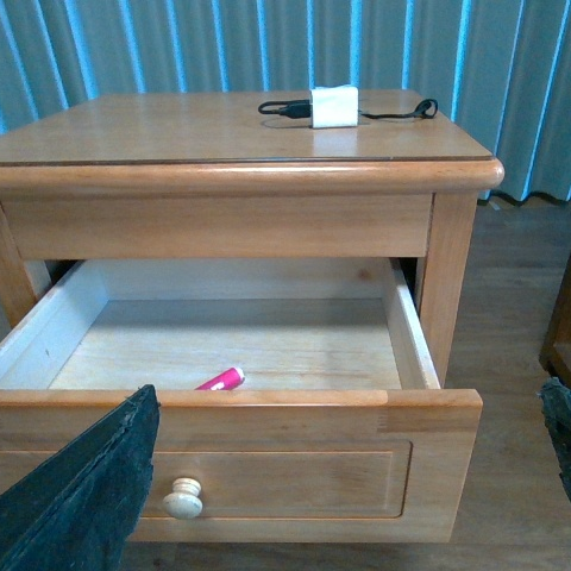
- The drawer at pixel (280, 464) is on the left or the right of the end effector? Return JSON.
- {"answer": "left"}
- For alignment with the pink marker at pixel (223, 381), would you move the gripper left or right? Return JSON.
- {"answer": "left"}
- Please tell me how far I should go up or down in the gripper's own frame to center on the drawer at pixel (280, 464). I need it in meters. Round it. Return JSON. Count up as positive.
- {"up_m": -0.17}
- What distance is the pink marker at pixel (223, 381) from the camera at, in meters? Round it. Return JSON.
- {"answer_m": 0.42}
